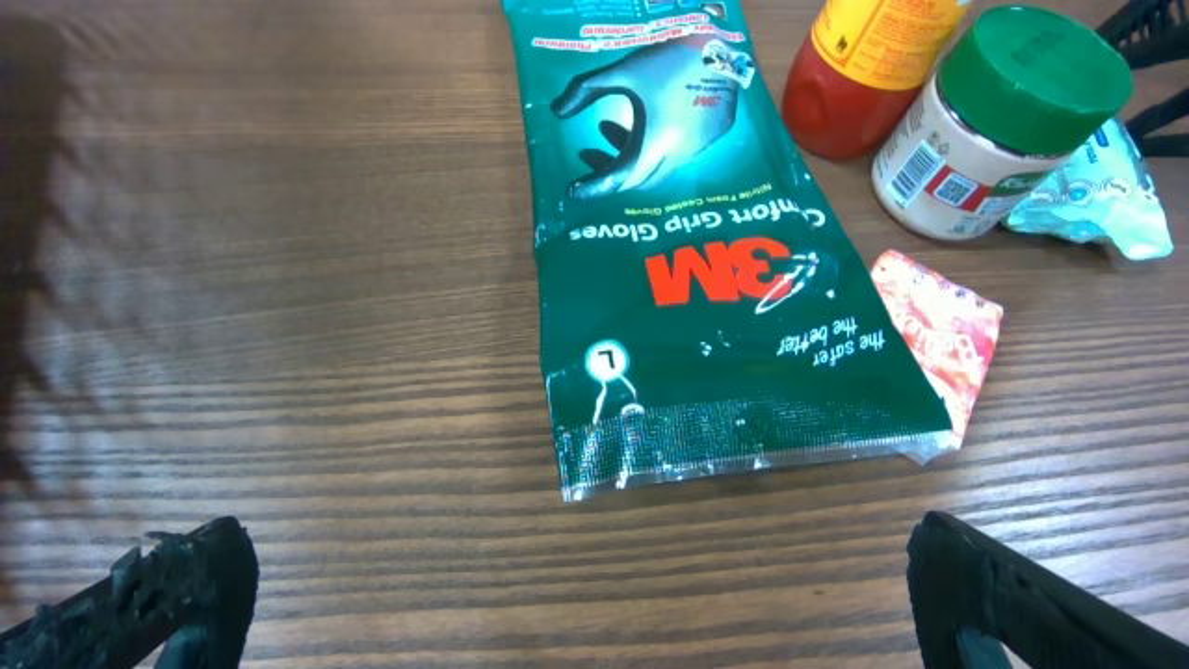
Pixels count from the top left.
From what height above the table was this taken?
22.1 centimeters
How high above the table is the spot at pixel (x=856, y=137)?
1.8 centimeters
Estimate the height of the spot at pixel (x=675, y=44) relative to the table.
2.1 centimeters
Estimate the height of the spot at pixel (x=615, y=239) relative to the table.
2.2 centimeters
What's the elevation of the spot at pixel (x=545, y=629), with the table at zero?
0.0 centimeters
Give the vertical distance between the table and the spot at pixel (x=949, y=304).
2.8 centimeters
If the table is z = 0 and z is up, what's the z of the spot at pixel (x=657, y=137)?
2.0 centimeters
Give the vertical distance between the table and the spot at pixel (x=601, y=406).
2.5 centimeters
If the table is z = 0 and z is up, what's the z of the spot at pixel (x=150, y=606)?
13.7 centimeters
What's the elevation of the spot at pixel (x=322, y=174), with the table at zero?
0.0 centimeters
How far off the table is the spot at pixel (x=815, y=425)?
2.7 centimeters
